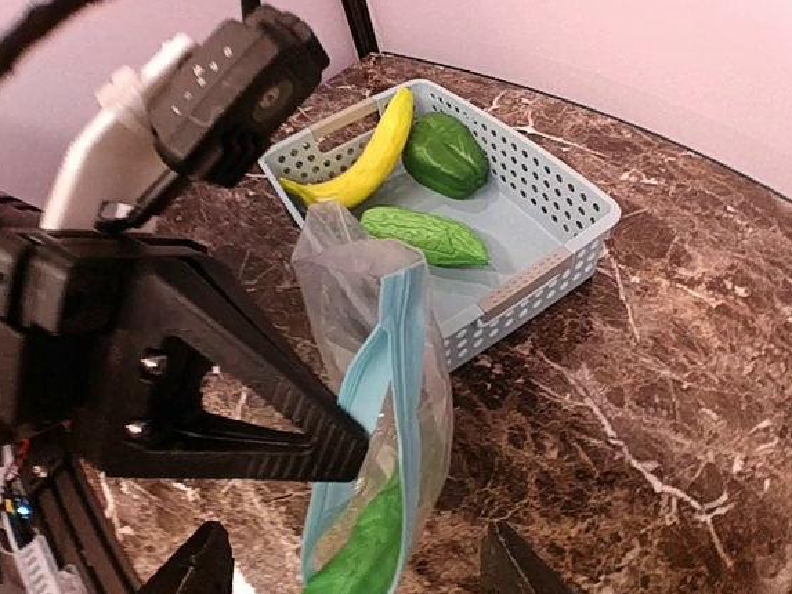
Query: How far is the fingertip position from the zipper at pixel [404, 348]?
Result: 5.1cm
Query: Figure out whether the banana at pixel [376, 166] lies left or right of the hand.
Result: right
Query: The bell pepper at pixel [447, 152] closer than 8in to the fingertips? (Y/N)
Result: N
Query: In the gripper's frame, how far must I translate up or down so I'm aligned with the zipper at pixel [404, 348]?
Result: up by 2.6cm
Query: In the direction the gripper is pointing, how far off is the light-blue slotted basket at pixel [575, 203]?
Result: 30.0cm
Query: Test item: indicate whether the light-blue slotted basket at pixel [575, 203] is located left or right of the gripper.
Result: right
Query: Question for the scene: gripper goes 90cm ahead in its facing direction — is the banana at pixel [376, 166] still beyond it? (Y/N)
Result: N
